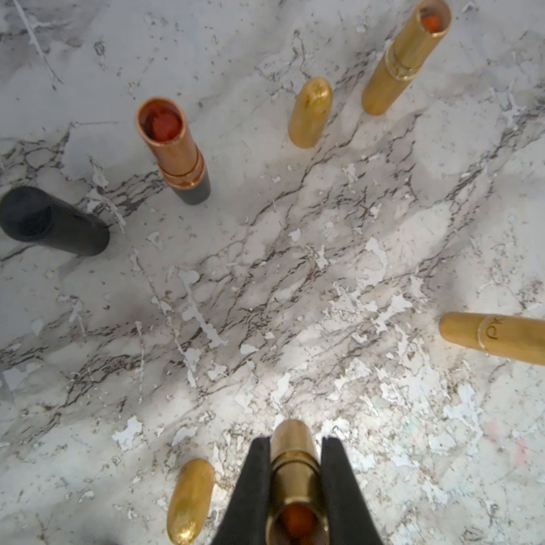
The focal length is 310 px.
Can I get the width of the gold lipstick cap near <314, 103>?
The estimated width of the gold lipstick cap near <314, 103> is 1.8 cm.

Give the depth of the gold lipstick cap near <314, 103> relative to the camera.
The estimated depth of the gold lipstick cap near <314, 103> from the camera is 14.2 cm.

Sanity check: how long is the gold lipstick cap near <314, 103> really?
The overall length of the gold lipstick cap near <314, 103> works out to 3.6 cm.

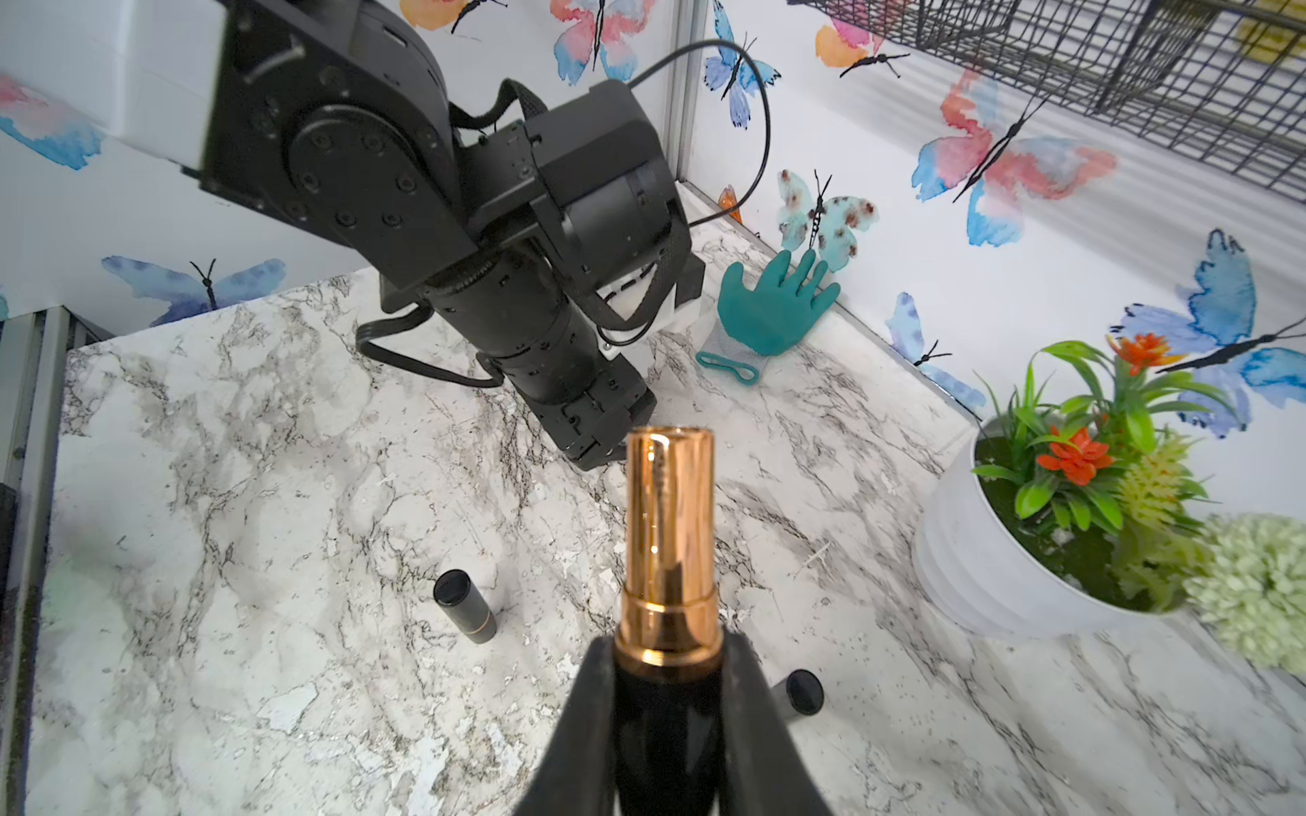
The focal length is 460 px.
Give the depth of the gold lipstick cap relative to the camera.
The estimated depth of the gold lipstick cap from the camera is 7.5 cm.

